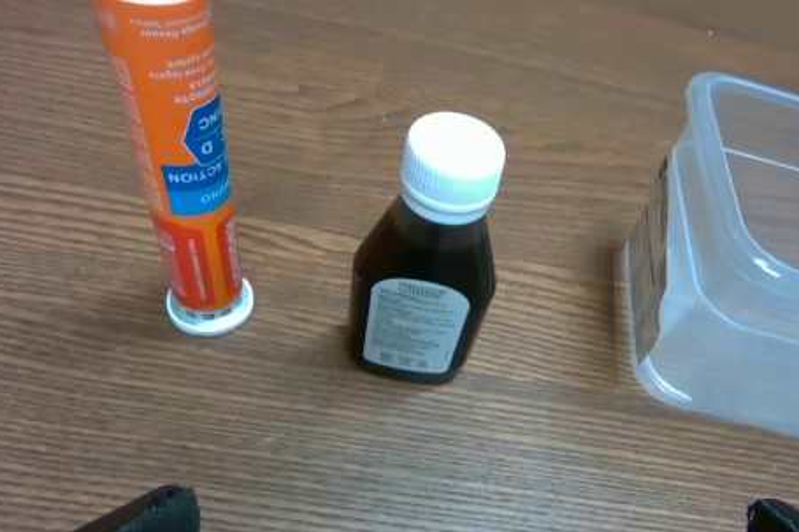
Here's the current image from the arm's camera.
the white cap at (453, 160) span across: 2.8 cm
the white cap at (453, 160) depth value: 16.0 cm
